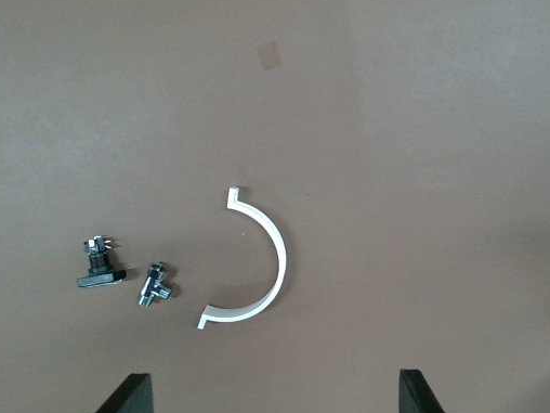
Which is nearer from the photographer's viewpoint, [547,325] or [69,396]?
[547,325]

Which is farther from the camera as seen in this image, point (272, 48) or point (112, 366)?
point (112, 366)

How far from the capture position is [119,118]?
1.797 feet

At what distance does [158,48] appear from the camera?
0.528m

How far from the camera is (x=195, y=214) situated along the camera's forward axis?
21.90 inches

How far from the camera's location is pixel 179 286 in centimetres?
57.4

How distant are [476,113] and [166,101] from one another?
383 mm

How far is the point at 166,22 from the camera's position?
0.522 m

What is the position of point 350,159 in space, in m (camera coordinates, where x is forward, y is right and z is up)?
(0.523, 0.095, 0.058)

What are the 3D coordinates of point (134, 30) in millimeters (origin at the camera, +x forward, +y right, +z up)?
(528, -169, 213)

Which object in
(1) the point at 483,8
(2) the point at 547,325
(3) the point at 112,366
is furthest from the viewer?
(3) the point at 112,366

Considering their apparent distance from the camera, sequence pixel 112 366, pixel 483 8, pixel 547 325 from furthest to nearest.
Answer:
1. pixel 112 366
2. pixel 547 325
3. pixel 483 8

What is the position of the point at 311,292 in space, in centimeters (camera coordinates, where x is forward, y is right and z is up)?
(55.6, 4.9, -11.5)

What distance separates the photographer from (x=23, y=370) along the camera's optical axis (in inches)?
24.41

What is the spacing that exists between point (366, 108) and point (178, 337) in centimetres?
39.7

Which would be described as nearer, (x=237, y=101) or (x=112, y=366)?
(x=237, y=101)

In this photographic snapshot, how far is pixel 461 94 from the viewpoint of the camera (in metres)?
0.495

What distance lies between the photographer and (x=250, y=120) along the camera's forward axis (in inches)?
20.84

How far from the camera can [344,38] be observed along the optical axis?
501 millimetres

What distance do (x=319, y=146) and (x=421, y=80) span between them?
14.5 cm

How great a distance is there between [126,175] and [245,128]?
16.8 cm

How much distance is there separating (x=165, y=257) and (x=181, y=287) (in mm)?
47

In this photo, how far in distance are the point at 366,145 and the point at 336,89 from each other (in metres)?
0.078
